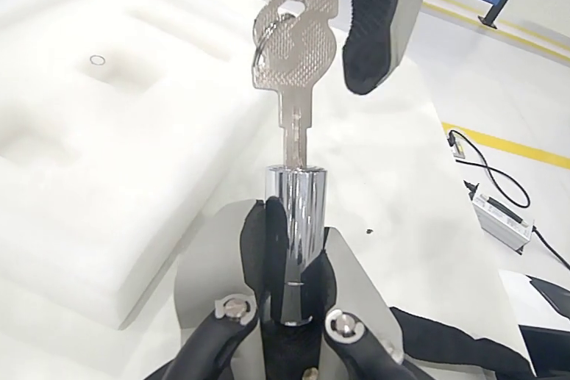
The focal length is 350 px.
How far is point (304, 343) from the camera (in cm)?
11.1
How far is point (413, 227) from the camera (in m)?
0.30
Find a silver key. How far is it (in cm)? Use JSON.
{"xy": [295, 53], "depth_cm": 9.7}
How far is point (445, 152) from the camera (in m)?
0.40
